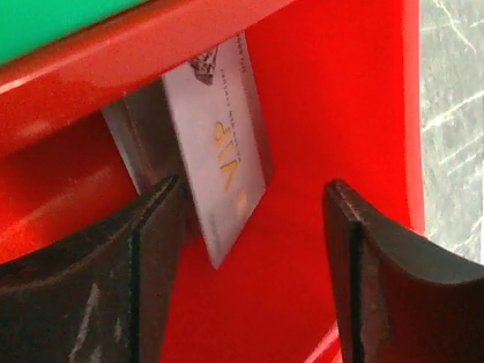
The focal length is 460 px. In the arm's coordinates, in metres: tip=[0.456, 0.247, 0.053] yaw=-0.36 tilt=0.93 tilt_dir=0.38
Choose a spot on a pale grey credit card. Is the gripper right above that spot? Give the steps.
Pale grey credit card: pixel (222, 157)
Going straight down, the gripper lands at: (209, 159)
Gap right in the picture ≈ 0.007 m
Gap up in the picture ≈ -0.003 m
Picture right, in the arm's axes = (cos(yaw), sin(yaw)) = (cos(-0.36), sin(-0.36)) = (0.936, -0.352)
Picture up, in the arm's axes = (-sin(yaw), cos(yaw)) = (0.352, 0.936)
Move = gap right × picture right + gap up × picture up = 0.007 × (0.936, -0.352) + (-0.003) × (0.352, 0.936) = (0.005, -0.005) m
Target = tip + move = (0.456, 0.247) + (0.005, -0.005) = (0.461, 0.242) m
Length of the move = √(0.005² + (-0.005)²) = 0.007 m
Lined up (within 0.02 m)? 0.007 < 0.02, so yes
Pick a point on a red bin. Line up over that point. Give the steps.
Red bin: pixel (378, 88)
Going straight down, the gripper lands at: (209, 159)
Gap right in the picture ≈ 0.031 m
Gap up in the picture ≈ 0.030 m
Picture right, in the arm's axes = (cos(yaw), sin(yaw)) = (cos(-0.36), sin(-0.36)) = (0.936, -0.352)
Picture up, in the arm's axes = (-sin(yaw), cos(yaw)) = (0.352, 0.936)
Move = gap right × picture right + gap up × picture up = 0.031 × (0.936, -0.352) + 0.030 × (0.352, 0.936) = (0.040, 0.017) m
Target = tip + move = (0.456, 0.247) + (0.040, 0.017) = (0.496, 0.264) m
Length of the move = √(0.040² + 0.017²) = 0.043 m
Lined up before the move (within 0.02 m)? 0.043 ≥ 0.02, so no
